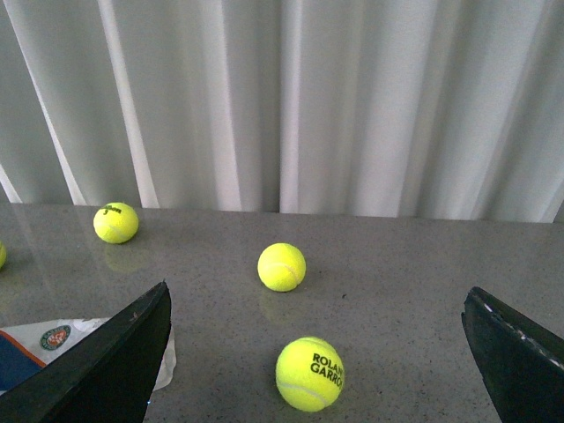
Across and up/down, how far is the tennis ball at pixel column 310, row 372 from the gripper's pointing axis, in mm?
18 mm to the right, 221 mm down

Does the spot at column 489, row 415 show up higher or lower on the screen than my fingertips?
lower

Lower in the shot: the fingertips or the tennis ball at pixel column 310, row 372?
the tennis ball at pixel column 310, row 372

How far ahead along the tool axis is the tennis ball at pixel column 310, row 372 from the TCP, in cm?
13.4 cm

